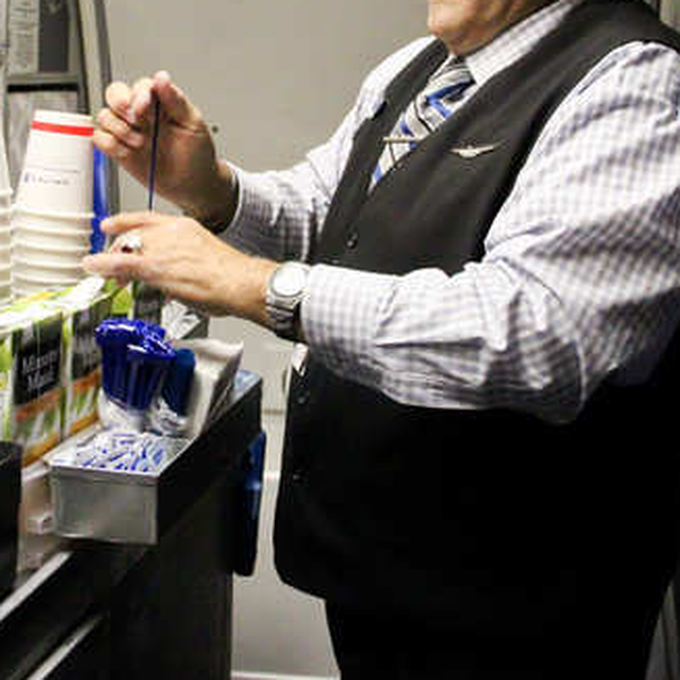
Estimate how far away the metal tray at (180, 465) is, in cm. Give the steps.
Edges: (51, 511), (261, 427)
Real size ≈ 24.4 cm
Size in the image = √((261 − 51)² + (511 − 427)²) = 226 px
Focal length ≈ 1270 px
Depth = focal length × real size / size in the image = 1270 × 24.4 / 226 = 137.1 cm
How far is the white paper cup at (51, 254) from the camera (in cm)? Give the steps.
Edges: (11, 252), (89, 254)
Real size ≈ 10.2 cm
Size in the image = √((89 − 11)² + (254 − 252)²) = 78 px
Depth = focal length × real size / size in the image = 1270 × 10.2 / 78 = 166.1 cm
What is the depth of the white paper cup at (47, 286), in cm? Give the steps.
Edges: (12, 281), (81, 280)
Real size ≈ 9.2 cm
Size in the image = √((81 − 12)² + (281 − 280)²) = 69 px
Depth = focal length × real size / size in the image = 1270 × 9.2 / 69 = 169.3 cm
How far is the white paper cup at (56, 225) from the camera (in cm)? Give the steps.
Edges: (11, 222), (93, 230)
Real size ≈ 10.9 cm
Size in the image = √((93 − 11)² + (230 − 222)²) = 82 px
Depth = focal length × real size / size in the image = 1270 × 10.9 / 82 = 168.8 cm
